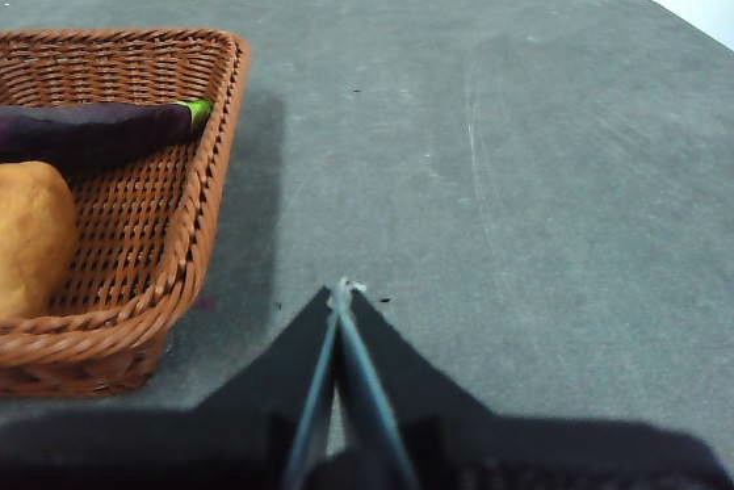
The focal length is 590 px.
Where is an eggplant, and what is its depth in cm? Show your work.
Position in the image: (82, 137)
Edge pixels: (74, 106), (76, 171)
Size in pixels = sqrt((76 - 74)^2 + (171 - 106)^2) = 65 px
Real size: about 3.6 cm
Depth = focal length * real size / size in pixels = 590 * 3.6 / 65 = 32.7 cm
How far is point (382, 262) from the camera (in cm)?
32.1
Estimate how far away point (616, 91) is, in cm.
49.7
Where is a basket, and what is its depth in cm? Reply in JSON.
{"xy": [146, 212], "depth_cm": 33.0}
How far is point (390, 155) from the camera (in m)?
0.412
